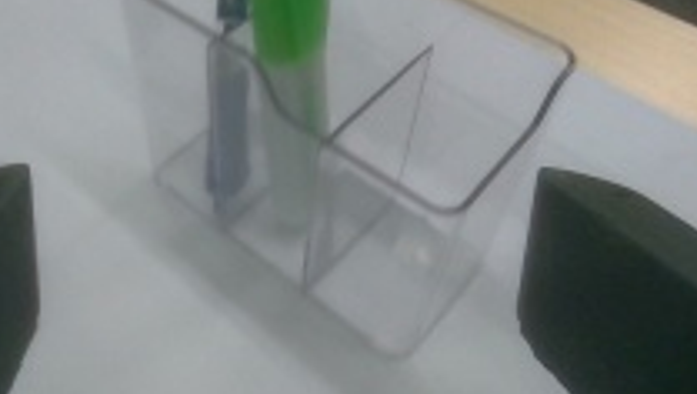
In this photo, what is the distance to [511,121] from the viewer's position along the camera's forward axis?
23.1 centimetres

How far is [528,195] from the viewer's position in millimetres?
312

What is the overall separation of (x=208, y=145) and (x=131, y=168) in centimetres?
6.7

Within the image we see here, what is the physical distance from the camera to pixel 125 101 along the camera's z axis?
321mm

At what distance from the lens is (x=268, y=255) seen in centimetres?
26.9

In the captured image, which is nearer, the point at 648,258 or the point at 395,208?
the point at 648,258

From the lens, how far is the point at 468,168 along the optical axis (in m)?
0.252

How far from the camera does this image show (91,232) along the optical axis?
27.7 cm

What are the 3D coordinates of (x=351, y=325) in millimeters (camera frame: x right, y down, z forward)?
(0, 46, 266)

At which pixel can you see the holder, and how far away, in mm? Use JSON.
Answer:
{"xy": [488, 95], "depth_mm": 234}

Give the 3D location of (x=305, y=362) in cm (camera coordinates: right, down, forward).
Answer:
(-1.6, 5.7, 25.6)

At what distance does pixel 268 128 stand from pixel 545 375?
0.129 meters

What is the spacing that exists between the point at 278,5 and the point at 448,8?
5.3 centimetres

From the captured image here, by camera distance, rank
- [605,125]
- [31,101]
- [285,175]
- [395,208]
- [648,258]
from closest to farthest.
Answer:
1. [648,258]
2. [395,208]
3. [285,175]
4. [31,101]
5. [605,125]

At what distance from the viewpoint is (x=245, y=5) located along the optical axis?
0.830 feet

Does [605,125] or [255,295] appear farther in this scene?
[605,125]

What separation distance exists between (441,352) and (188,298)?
0.092 metres

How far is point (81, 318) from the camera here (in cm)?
25.4
